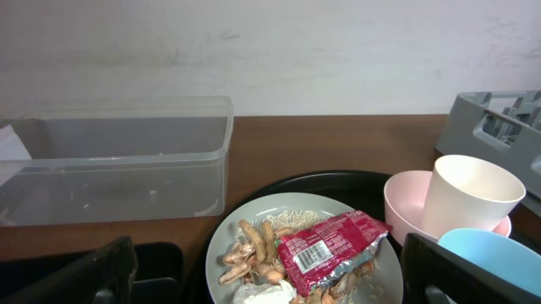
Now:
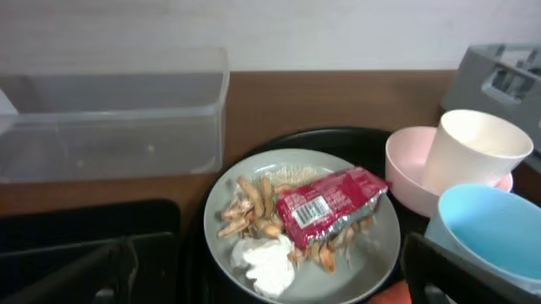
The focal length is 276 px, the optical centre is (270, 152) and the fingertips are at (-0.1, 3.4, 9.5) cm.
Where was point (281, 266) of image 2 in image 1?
out of view
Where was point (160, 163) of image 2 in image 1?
[163, 207]
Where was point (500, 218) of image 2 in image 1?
[500, 263]
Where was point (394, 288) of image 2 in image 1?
out of view
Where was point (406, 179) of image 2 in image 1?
[405, 223]
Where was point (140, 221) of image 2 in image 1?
[142, 266]
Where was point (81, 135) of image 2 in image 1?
[88, 179]
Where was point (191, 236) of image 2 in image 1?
[193, 282]
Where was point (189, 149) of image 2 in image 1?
[193, 192]
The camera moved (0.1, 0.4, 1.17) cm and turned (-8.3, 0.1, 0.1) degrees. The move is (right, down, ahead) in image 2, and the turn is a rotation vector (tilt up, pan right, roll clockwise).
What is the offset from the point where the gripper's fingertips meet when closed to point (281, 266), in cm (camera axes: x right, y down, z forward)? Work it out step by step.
Match in image 1: out of view, so can't triangulate
Depth ≈ 21.9 cm
Right of the camera = (x - centre x) × depth / focal length = (281 - 270) × 21.9 / 276 = 0.9 cm
Down from the camera = (y - centre y) × depth / focal length = (266 - 152) × 21.9 / 276 = 9.0 cm
From the fingertips = (right, down, depth) - fingertips = (0.9, 9.0, 21.9) - (-0.1, 3.4, 9.5) = (1.0, 5.6, 12.4) cm
Would the fingertips close on that exact spot? no
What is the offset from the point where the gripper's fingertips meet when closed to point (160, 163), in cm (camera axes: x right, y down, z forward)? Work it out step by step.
Match in image 1: (163, 207)
Lens distortion: small
Without the rotation = (163, 207) rotated by (8.3, -0.1, -0.1) degrees = (164, 167)
Parallax in x = 164 - 160 = 4 px, too small to triangulate
Depth ≈ 31.7 cm
Right of the camera ≈ -12.8 cm
Down from the camera ≈ 1.2 cm
From the fingertips = (right, down, depth) - fingertips = (-12.8, 1.2, 31.7) - (-0.1, 3.4, 9.5) = (-12.7, -2.2, 22.2) cm
Would the fingertips close on that exact spot? no
